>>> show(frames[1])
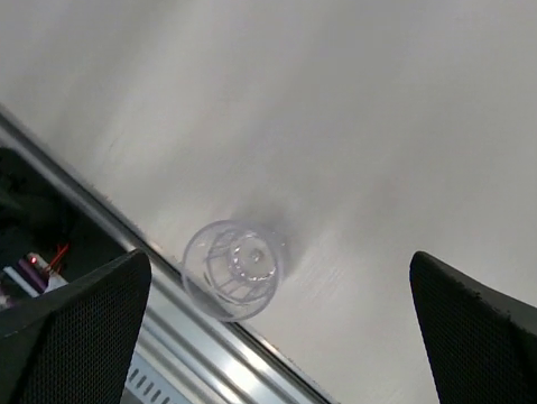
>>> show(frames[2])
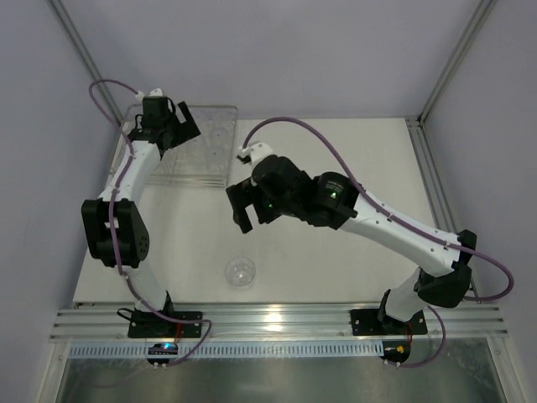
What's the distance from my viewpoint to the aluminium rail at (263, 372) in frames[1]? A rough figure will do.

443 millimetres

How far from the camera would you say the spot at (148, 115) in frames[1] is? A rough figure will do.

473 millimetres

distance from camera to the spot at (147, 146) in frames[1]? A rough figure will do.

473 millimetres

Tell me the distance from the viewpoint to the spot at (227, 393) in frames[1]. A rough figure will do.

451 millimetres

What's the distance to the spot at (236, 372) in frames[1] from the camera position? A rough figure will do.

449 millimetres

